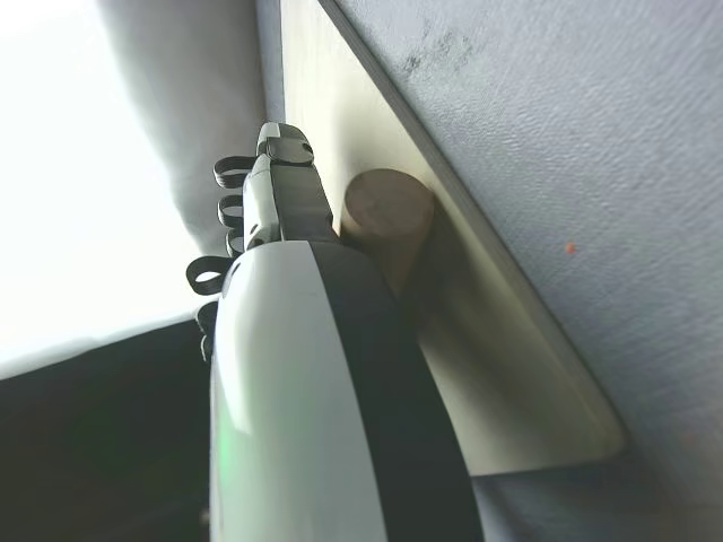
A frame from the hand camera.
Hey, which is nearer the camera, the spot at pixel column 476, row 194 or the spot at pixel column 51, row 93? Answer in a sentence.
From the camera's viewpoint, the closer of the spot at pixel column 476, row 194 and the spot at pixel column 51, row 93 is the spot at pixel column 476, row 194.

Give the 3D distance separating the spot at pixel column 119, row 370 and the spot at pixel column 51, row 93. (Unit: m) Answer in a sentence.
Measured in 3D, the distance from the spot at pixel column 119, row 370 to the spot at pixel column 51, row 93 is 0.381 m.

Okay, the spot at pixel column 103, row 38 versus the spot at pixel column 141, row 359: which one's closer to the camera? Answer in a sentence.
For the spot at pixel column 103, row 38 versus the spot at pixel column 141, row 359, closer to the camera is the spot at pixel column 103, row 38.

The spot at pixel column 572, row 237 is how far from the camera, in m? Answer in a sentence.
The z-distance from the camera to the spot at pixel column 572, row 237 is 0.075 m.

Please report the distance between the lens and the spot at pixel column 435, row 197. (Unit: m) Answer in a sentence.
The scene depth at the spot at pixel column 435, row 197 is 0.105 m.

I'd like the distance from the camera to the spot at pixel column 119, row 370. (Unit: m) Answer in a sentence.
From the viewpoint of this photo, the spot at pixel column 119, row 370 is 0.497 m away.

